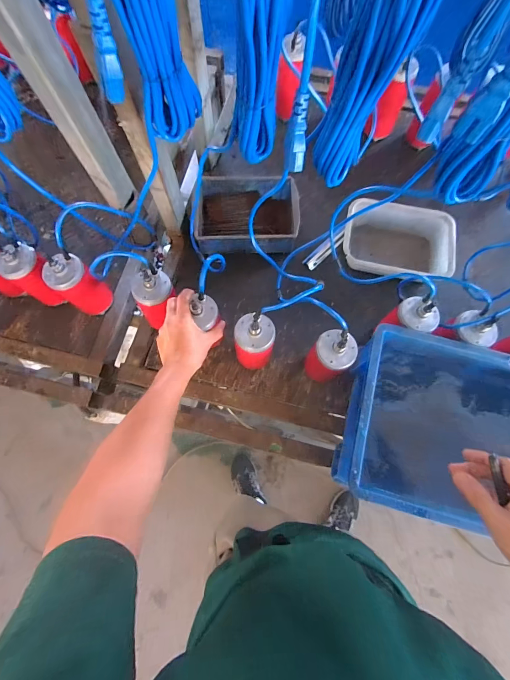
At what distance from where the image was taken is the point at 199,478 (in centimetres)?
128.1

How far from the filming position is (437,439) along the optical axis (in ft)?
2.09

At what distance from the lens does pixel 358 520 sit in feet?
4.00

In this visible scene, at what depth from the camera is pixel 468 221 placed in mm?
796

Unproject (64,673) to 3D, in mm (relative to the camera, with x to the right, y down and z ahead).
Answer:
(-120, 211, 194)

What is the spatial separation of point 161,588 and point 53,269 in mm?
1214

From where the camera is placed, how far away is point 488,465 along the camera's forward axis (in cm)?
38.9

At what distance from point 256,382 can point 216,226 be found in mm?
411

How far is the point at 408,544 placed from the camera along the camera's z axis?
1.23m

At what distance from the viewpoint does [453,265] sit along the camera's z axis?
26.75 inches

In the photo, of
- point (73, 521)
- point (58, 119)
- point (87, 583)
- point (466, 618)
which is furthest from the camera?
point (466, 618)

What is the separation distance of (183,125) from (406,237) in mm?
603

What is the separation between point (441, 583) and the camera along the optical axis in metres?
1.17

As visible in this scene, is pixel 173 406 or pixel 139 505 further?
pixel 173 406

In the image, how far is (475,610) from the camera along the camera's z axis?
1.12 m

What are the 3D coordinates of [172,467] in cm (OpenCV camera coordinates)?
(-34.3, 53.4, 128.2)

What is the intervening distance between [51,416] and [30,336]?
924 millimetres

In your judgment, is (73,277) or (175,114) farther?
(73,277)

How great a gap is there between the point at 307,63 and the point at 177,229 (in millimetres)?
505

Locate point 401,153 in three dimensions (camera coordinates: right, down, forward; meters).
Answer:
(0.383, -0.488, 0.804)

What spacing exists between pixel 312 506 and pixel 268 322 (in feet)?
3.30

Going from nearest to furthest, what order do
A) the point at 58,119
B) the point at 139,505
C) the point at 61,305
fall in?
the point at 139,505
the point at 58,119
the point at 61,305

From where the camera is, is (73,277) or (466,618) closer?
(73,277)
